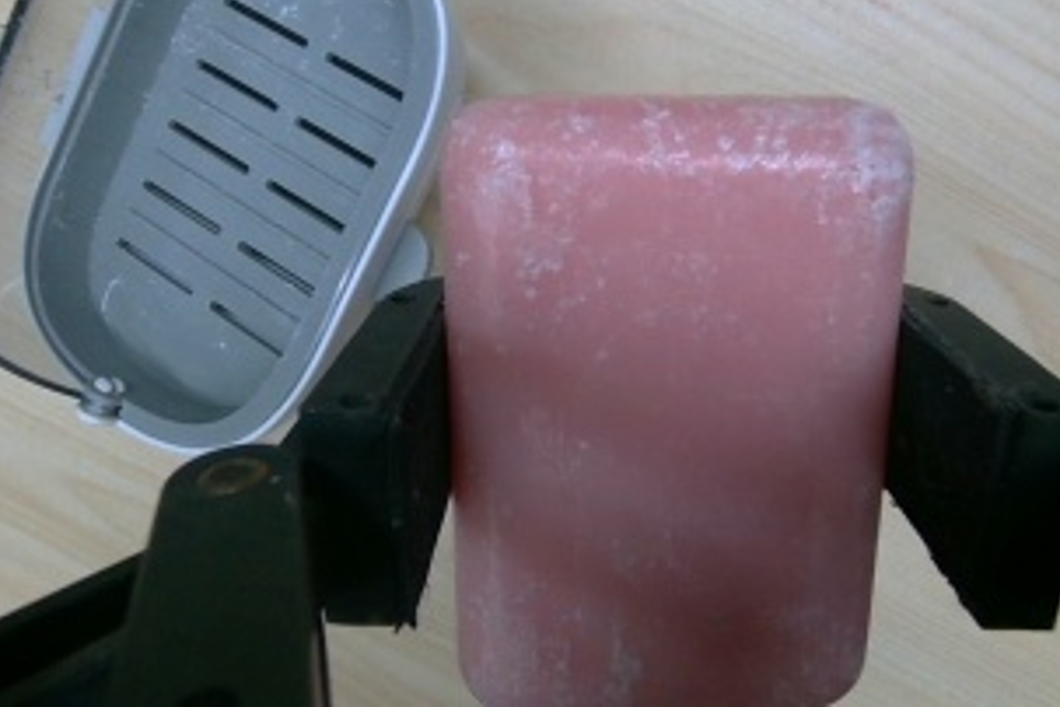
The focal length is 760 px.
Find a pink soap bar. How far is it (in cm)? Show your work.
Pixel: (673, 229)
Opposite edges: (453, 402), (886, 402)
Size in pixels = 886 - 453 = 433 px
Real size ≈ 4.9 cm
Distance = focal length × real size / size in pixels = 760 × 4.9 / 433 = 8.6 cm
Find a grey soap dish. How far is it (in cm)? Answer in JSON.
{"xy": [190, 176], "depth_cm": 18.4}
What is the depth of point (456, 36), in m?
0.162
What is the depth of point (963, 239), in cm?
21.5
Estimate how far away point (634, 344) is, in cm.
8.1
